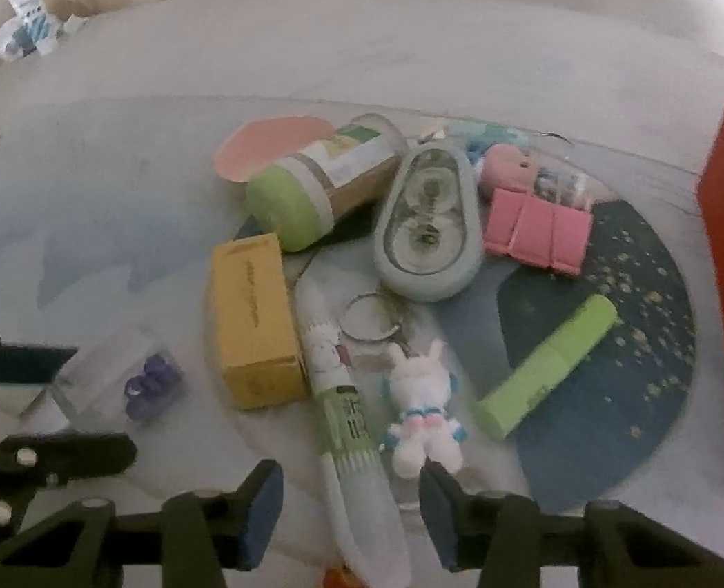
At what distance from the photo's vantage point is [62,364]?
0.20 m

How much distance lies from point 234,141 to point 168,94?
0.17 metres

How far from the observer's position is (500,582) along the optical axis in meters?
0.06

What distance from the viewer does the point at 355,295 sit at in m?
0.24

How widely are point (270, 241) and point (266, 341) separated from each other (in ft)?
0.18

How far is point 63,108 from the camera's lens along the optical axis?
44.9 cm

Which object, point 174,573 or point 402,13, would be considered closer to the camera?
point 174,573

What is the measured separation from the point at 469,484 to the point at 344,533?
5.1 cm

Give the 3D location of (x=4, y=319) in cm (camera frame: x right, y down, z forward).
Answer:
(-21.7, 0.9, 25.8)

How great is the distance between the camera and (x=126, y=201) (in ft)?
1.03

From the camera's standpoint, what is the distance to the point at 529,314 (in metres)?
0.23

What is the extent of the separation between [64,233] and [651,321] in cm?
35.1

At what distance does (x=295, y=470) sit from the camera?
18.7 cm

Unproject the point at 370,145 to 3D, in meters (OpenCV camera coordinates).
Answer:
(0.004, -0.075, 0.251)

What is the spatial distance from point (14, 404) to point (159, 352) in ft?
0.30

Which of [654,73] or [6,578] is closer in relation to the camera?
[6,578]

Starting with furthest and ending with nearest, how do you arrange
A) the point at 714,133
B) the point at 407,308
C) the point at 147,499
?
the point at 714,133 → the point at 407,308 → the point at 147,499

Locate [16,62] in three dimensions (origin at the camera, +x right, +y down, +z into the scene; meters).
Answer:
(-0.548, -0.394, 0.628)

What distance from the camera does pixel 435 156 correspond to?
24.9 centimetres

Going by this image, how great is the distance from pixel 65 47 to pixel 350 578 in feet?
2.54

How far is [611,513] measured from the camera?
0.08 meters

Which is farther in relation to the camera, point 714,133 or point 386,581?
point 714,133

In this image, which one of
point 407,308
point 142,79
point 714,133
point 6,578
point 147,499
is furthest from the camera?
point 142,79
